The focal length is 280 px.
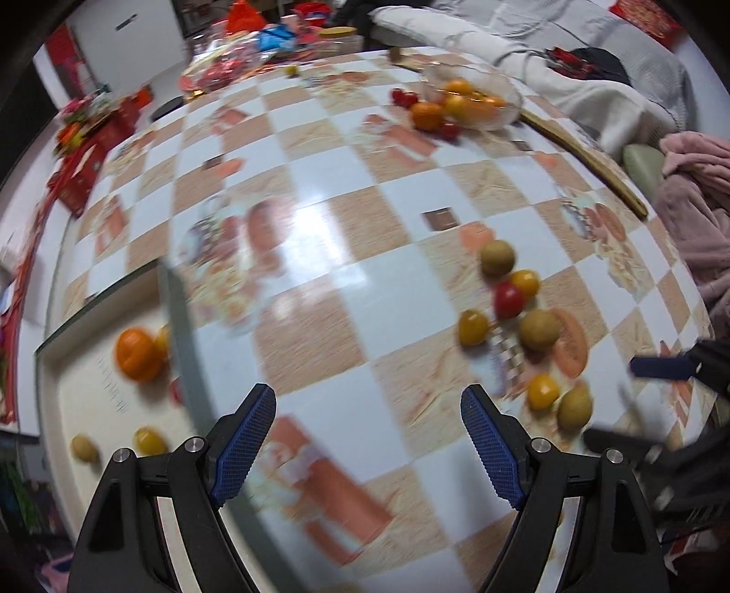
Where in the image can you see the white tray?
(59,379)

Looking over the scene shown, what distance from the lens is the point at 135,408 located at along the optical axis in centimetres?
14.8

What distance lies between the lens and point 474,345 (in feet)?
0.534

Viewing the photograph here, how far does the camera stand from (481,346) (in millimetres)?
171

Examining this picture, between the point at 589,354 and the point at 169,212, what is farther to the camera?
the point at 169,212

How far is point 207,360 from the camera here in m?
0.169

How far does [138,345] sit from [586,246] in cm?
36.8

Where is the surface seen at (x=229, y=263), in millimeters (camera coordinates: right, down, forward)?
(-106, -37, 195)

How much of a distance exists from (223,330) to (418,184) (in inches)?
7.57

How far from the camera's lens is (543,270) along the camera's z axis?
0.190 m

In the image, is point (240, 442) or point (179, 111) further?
point (179, 111)

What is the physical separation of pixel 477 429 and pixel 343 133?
0.935 ft

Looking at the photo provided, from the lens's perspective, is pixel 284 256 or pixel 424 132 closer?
pixel 284 256

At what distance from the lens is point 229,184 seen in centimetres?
22.8

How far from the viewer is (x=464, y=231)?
20.2 cm

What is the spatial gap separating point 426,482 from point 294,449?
81 mm

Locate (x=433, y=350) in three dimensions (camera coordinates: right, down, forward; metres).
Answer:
(0.041, 0.024, 0.171)

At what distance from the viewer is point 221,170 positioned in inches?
9.37
